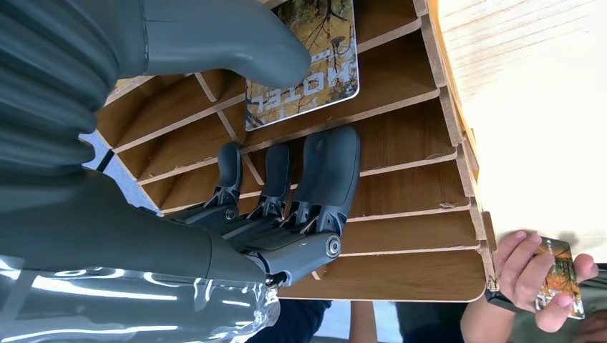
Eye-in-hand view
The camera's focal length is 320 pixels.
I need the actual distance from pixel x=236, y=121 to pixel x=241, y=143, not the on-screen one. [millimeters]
Around 12 mm.

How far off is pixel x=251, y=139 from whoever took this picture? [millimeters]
Around 166 mm.

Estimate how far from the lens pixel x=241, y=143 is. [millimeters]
Around 169 mm.

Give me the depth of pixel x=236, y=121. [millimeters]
Around 167 mm.

